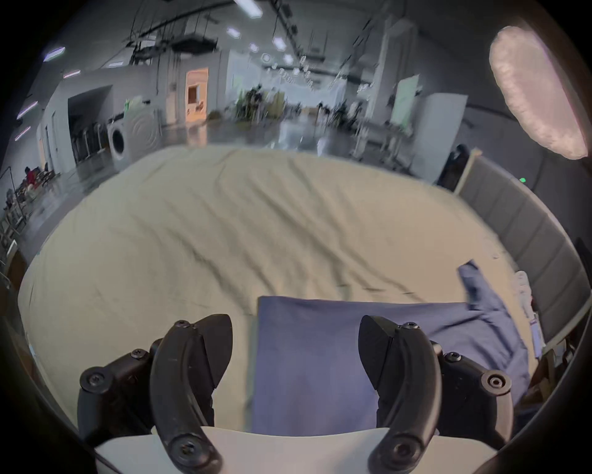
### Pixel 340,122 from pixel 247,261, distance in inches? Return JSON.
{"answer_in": 279.6}

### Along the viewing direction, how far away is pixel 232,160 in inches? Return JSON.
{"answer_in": 23.6}

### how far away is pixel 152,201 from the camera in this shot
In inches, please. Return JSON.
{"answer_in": 13.7}

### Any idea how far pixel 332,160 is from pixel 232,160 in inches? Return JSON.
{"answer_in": 17.3}

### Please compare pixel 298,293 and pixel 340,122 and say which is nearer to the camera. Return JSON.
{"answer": "pixel 298,293"}

